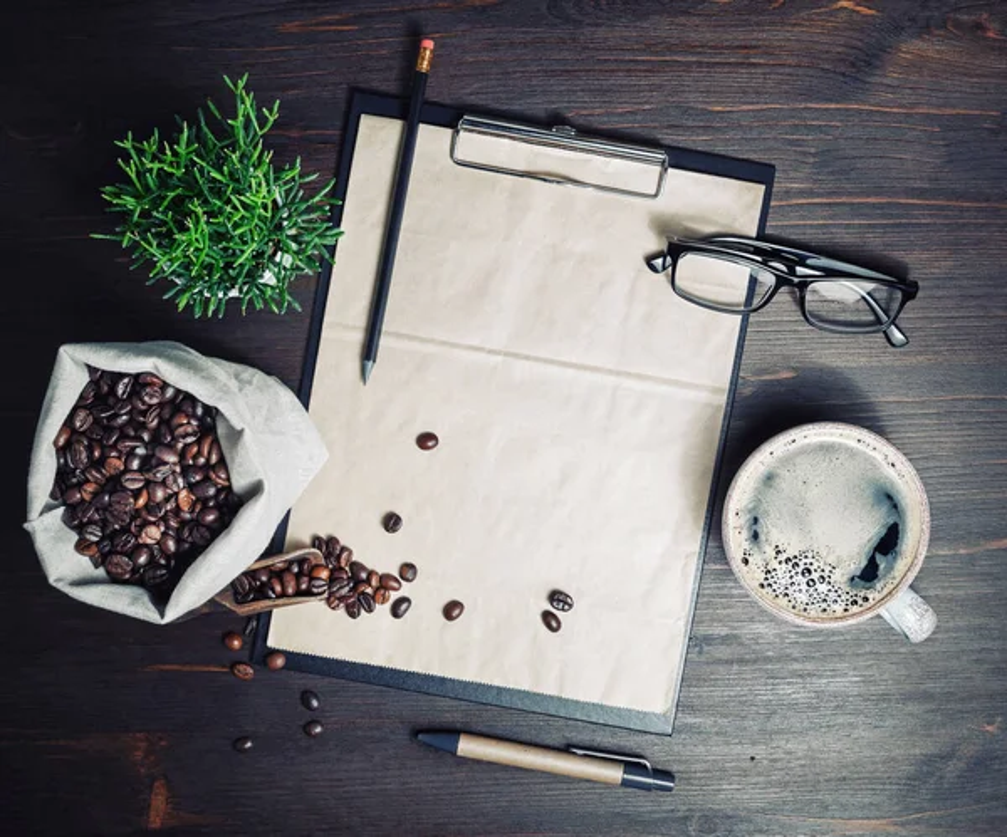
How far is the canvas bag of coffee beans at <247, 450> from where the picture was taken? Use millimetres. Answer in a sentence.
Answer:
It's 654 millimetres away.
Would you say the clipboard is wider than 550 millimetres?
Answer:
no
Quick question, how long is the eyeglasses? Use millimetres. Tell me briefly.
Answer:
Probably 137 millimetres.
What does the blank letterhead paper measure across? Use millimetres. Tell me briefly.
Answer:
Probably around 216 millimetres.
Teleop here, how wide is the white ceramic mug so I can set the jaws? Use millimetres. Tell me briefly.
Answer:
Around 107 millimetres, I'd say.
